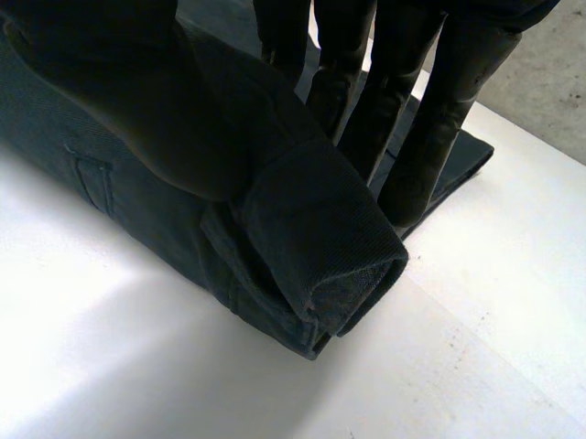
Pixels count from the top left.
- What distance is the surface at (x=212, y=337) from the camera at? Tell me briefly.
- 0.151 meters.
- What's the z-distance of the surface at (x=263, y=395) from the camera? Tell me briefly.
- Close to 0.144 meters.
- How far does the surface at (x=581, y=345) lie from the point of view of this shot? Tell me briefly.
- Roughly 0.223 meters.
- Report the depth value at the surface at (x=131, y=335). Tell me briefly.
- Depth: 0.142 meters.
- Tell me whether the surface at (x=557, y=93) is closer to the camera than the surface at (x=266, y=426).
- nope
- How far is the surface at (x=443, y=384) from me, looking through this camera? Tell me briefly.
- About 0.170 meters from the camera.
